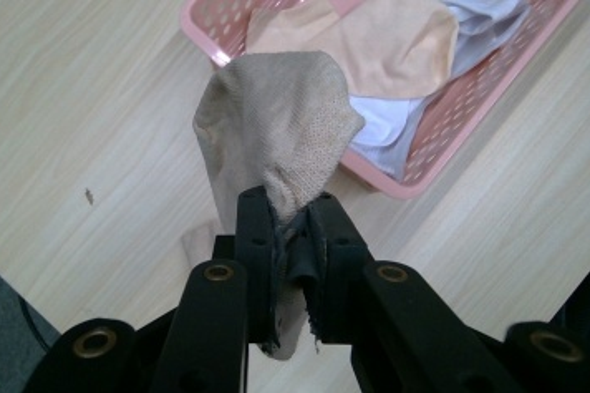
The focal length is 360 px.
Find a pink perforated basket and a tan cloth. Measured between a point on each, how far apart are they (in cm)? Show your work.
Pink perforated basket: at (212, 19), depth ≈ 28.7 cm
Tan cloth: at (388, 43), depth ≈ 29.6 cm
Offset in the image plane ≈ 14.5 cm
Depth offset = 29.6 - 28.7 = 0.9 cm
Distance = √(offset in the image plane² + depth offset²) = √(14.5² + 0.9²) = 14.5 cm
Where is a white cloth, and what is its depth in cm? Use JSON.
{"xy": [491, 19], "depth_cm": 28.0}
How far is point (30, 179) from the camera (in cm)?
33.9
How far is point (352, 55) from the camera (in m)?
0.297
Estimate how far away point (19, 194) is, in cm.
33.9
